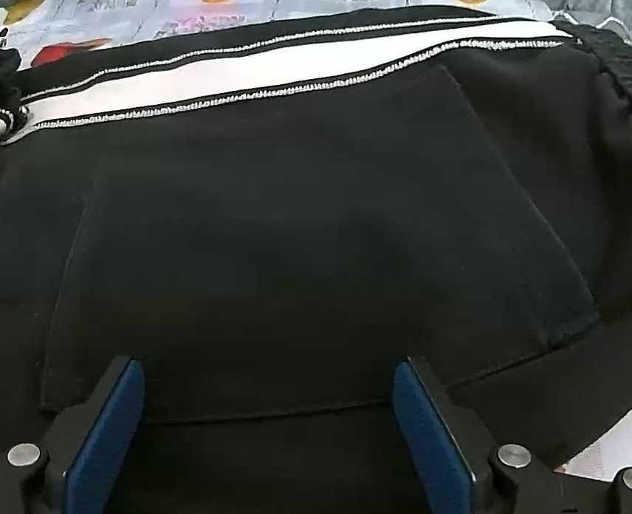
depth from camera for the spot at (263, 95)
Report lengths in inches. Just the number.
7.8
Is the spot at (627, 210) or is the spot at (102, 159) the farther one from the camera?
spot at (102, 159)
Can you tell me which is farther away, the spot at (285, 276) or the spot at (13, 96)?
spot at (13, 96)
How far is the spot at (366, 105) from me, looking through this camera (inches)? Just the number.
7.5
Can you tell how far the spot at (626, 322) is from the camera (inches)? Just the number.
4.9
